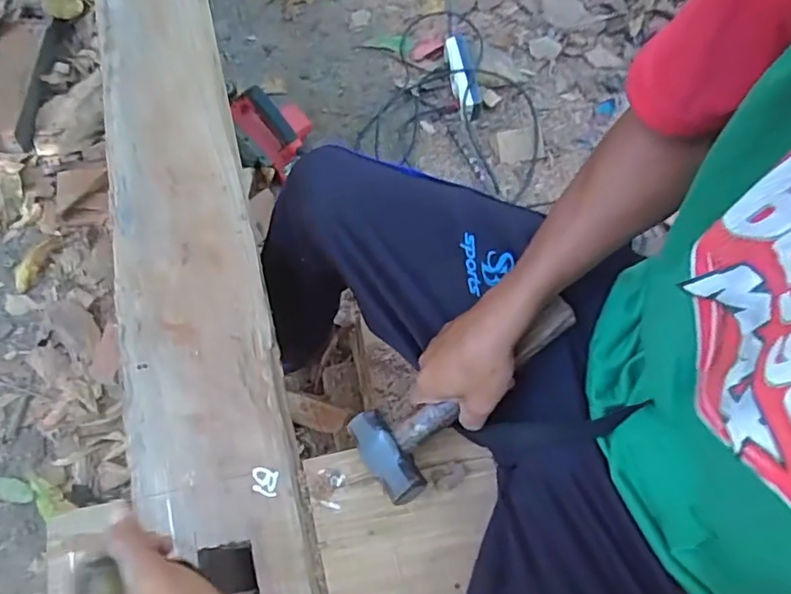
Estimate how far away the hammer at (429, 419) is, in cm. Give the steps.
Opposite edges: (357, 450), (575, 319)
True size parallel to the image plane ≈ 22.7 cm
Apparent size = √((575 - 357)² + (450 - 319)²) = 254 px
Focal length ≈ 560 px
Depth = focal length · true size / apparent size = 560 · 22.7 / 254 = 50.0 cm
